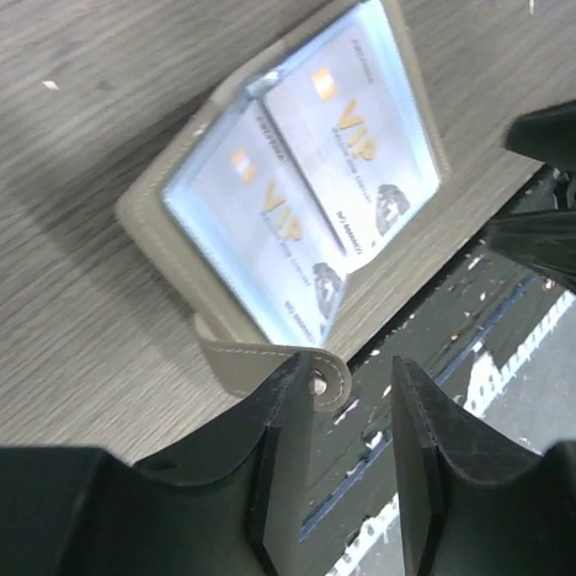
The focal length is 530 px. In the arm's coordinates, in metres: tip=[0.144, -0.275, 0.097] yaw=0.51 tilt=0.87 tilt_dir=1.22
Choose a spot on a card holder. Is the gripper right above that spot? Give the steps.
Card holder: at (245, 356)
Spot straight below the gripper: (238, 306)
Error right in the image ≈ -0.010 m
Error up in the image ≈ -0.009 m
Image right, in the arm's axes = (cos(yaw), sin(yaw)) = (cos(0.51), sin(0.51)) = (0.873, 0.488)
Image up, in the arm's axes = (-sin(yaw), cos(yaw)) = (-0.488, 0.873)
Move = error right · image right + error up · image up = -0.010 · (0.873, 0.488) + (-0.009) · (-0.488, 0.873) = (-0.004, -0.013) m
Target = tip + move = (0.144, -0.275) + (-0.004, -0.013) = (0.140, -0.288) m
Length of the move = √((-0.004)² + (-0.013)²) = 0.014 m
Lined up (within 0.02 m)? 0.014 < 0.02, so yes
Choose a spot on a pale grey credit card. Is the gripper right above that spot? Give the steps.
Pale grey credit card: at (238, 196)
Spot straight below the gripper: (238, 306)
Error right in the image ≈ 0.008 m
Error up in the image ≈ 0.037 m
Image right, in the arm's axes = (cos(yaw), sin(yaw)) = (cos(0.51), sin(0.51)) = (0.873, 0.488)
Image up, in the arm's axes = (-sin(yaw), cos(yaw)) = (-0.488, 0.873)
Move = error right · image right + error up · image up = 0.008 · (0.873, 0.488) + 0.037 · (-0.488, 0.873) = (-0.011, 0.036) m
Target = tip + move = (0.144, -0.275) + (-0.011, 0.036) = (0.133, -0.239) m
Length of the move = √((-0.011)² + 0.036²) = 0.038 m
Lined up (within 0.02 m)? 0.038 ≥ 0.02, so no
